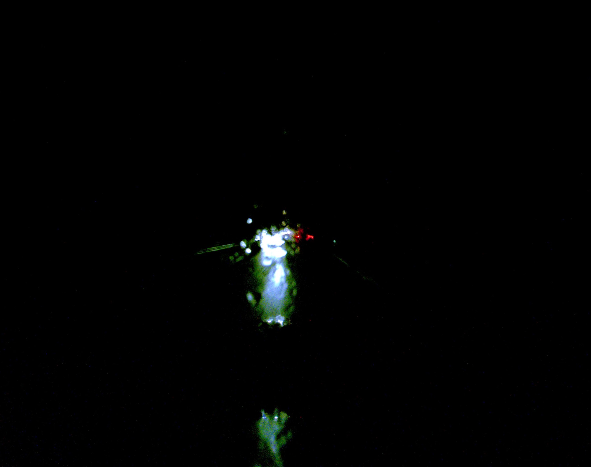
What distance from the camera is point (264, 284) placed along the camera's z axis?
6.48m

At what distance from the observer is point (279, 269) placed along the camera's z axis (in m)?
8.83

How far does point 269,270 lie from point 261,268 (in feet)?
2.05

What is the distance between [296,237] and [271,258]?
19.1 meters

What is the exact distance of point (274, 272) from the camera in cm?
799

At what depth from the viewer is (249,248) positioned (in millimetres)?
22697

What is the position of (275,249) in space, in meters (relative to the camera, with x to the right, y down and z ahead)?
(-2.78, 2.02, 25.64)

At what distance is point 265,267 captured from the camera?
31.3 ft

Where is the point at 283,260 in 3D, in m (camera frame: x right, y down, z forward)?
(-0.87, 1.49, 11.77)

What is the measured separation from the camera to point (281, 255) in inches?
560

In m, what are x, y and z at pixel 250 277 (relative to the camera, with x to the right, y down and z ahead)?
(-1.65, 1.48, 7.35)

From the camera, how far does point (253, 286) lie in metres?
6.47

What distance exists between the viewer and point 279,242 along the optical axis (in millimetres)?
25847

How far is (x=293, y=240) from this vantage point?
102 ft
